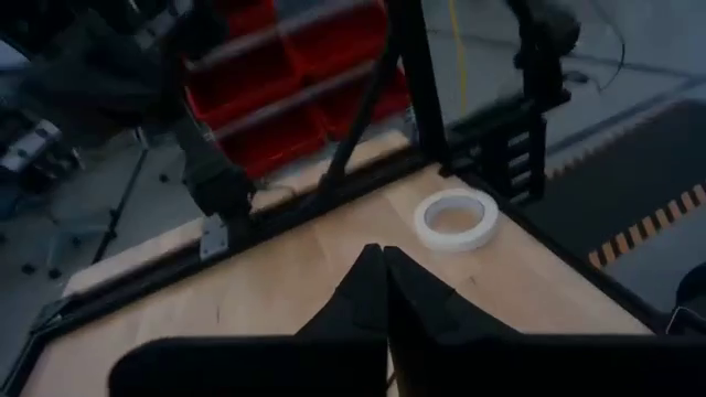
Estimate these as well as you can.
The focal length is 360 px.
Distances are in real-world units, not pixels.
The segment joining pixel <89, 212> and pixel <674, 165> has a length of 12.2 feet.
distance from pixel <71, 363> to pixel <33, 276> is roughly 8.3 feet
The picture puts pixel <89, 212> at a depth of 9.4 feet.
The camera sees pixel <539, 268> at a depth of 1.3 feet.
Judging by eye, pixel <642, 49> is 7.3 feet from the camera.
The camera sees pixel <33, 276> at a depth of 7.7 feet.
